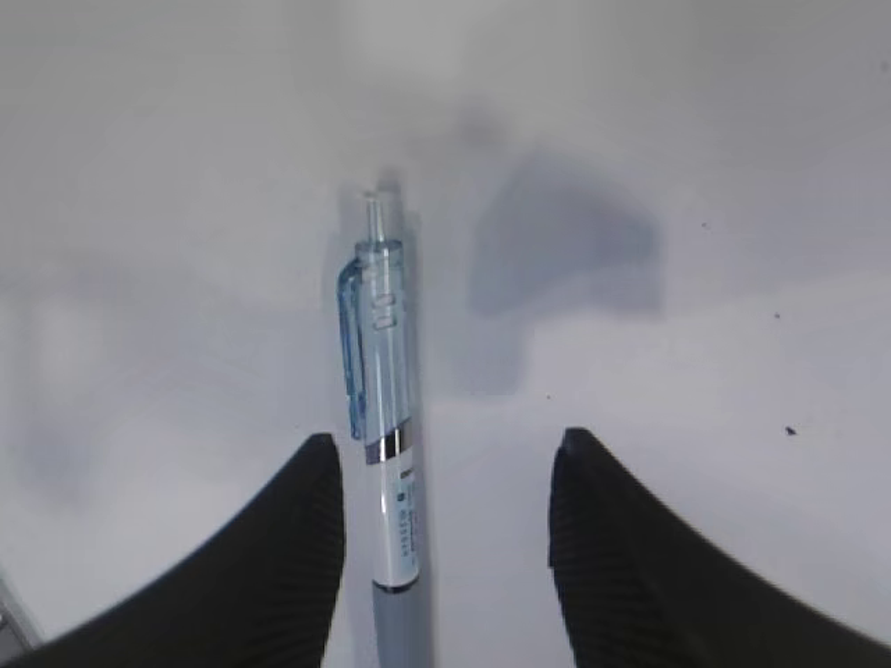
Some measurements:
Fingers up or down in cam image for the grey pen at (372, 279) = Up.
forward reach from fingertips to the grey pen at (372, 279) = 4 cm.
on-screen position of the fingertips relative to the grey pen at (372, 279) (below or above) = Below.
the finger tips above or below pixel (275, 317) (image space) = Below.
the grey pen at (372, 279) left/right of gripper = Left.
